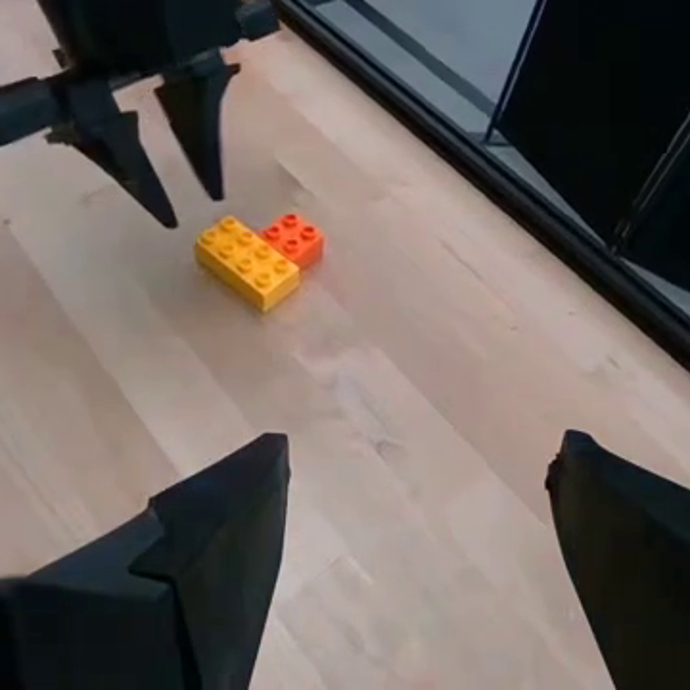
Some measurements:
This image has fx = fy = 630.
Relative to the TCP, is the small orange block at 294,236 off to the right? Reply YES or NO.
NO
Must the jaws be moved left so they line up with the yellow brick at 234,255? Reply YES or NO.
YES
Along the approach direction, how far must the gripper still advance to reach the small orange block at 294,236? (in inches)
12.2 inches
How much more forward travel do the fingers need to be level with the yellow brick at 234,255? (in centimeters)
29.0 centimeters
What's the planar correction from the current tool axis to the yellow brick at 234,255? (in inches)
left by 3.7 inches, then down by 1.1 inches
